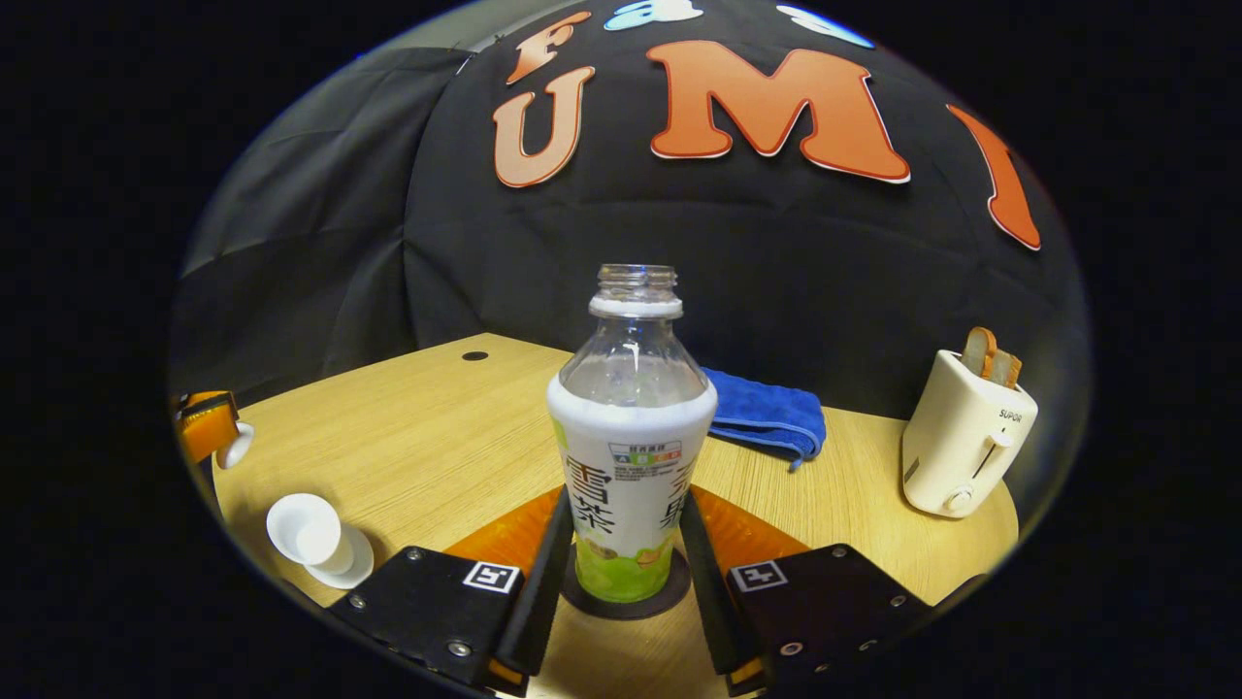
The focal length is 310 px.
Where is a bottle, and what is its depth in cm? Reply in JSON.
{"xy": [632, 391], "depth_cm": 8.7}
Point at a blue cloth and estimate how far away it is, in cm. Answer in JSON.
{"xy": [769, 416], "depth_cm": 32.3}
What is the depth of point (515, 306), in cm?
63.1
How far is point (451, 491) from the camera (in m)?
0.234
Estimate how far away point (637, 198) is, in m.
0.418
